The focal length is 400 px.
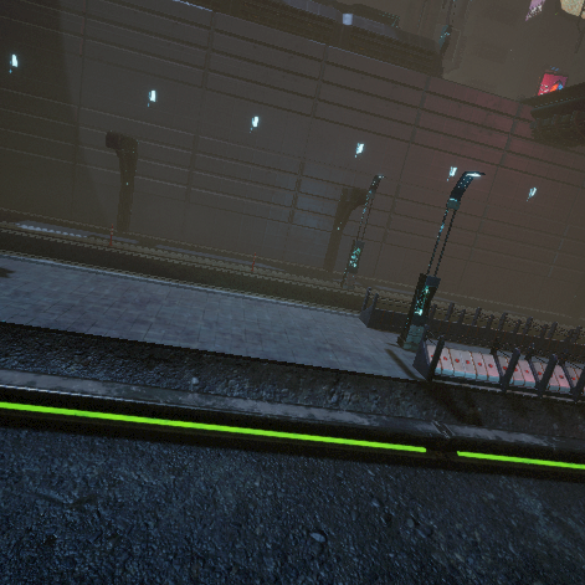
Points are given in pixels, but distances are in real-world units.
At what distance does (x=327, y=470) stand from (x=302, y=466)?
0.51 m

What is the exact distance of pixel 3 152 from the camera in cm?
2053

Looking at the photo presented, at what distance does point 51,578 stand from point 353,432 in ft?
18.3

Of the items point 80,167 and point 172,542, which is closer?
point 172,542

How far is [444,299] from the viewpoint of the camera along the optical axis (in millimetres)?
23292

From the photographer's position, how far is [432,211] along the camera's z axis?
24.6 m

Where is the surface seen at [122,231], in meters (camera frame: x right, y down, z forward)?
(-9.39, -3.36, 21.89)

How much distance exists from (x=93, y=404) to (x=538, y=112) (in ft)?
88.6

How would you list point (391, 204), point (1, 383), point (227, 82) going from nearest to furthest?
point (1, 383)
point (227, 82)
point (391, 204)

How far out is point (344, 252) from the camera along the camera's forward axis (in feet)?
81.2

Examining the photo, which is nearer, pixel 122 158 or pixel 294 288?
pixel 294 288

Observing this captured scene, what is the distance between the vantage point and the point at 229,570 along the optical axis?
17.9 ft

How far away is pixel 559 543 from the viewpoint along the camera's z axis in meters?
7.40

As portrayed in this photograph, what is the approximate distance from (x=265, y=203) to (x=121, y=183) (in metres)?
7.95

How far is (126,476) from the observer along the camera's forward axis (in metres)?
6.68

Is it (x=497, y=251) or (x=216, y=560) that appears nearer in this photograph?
(x=216, y=560)

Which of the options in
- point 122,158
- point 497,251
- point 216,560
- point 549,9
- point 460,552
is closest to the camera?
point 216,560

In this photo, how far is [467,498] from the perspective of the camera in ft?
26.5

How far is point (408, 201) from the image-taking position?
2445cm

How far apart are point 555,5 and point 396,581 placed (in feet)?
140

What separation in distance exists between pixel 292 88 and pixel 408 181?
28.2ft

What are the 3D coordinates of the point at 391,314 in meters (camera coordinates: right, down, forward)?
(3.60, 0.81, 14.44)

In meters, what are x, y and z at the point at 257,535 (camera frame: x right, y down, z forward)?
(-0.54, 3.76, 6.11)
